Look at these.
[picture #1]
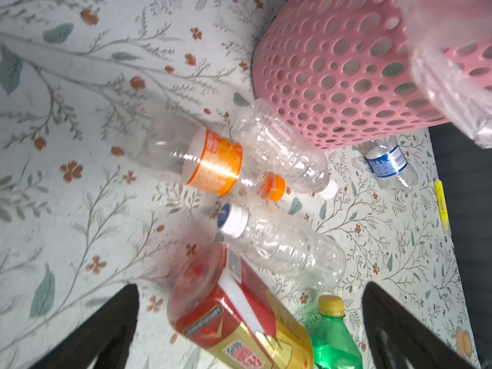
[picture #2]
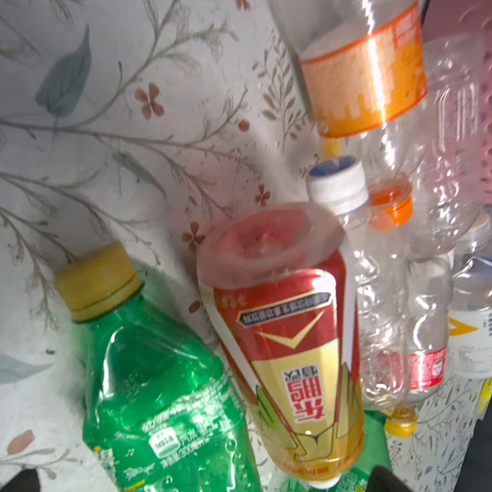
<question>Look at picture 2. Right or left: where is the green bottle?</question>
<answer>left</answer>
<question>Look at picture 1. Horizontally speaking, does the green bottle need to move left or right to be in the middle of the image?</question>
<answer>left</answer>
